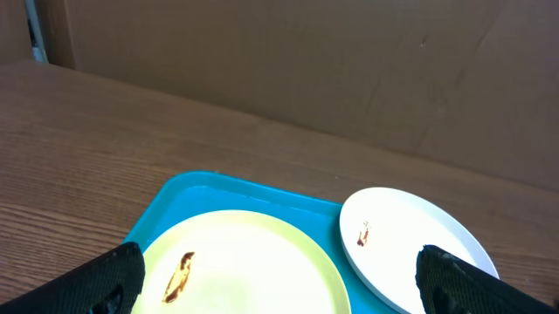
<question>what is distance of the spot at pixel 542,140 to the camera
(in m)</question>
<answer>The camera is separated from the spot at pixel 542,140 by 0.602 m.</answer>
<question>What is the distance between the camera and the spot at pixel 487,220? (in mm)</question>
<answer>Looking through the camera, the spot at pixel 487,220 is about 472 mm away.</answer>
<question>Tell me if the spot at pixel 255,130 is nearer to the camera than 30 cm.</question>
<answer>No</answer>
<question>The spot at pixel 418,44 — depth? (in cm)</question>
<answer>The spot at pixel 418,44 appears at a camera distance of 51.8 cm.</answer>
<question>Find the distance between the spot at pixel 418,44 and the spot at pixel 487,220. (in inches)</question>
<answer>The straight-line distance between the spot at pixel 418,44 and the spot at pixel 487,220 is 13.0 in.</answer>
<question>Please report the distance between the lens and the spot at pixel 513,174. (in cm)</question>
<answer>In camera coordinates, the spot at pixel 513,174 has a depth of 65.3 cm.</answer>
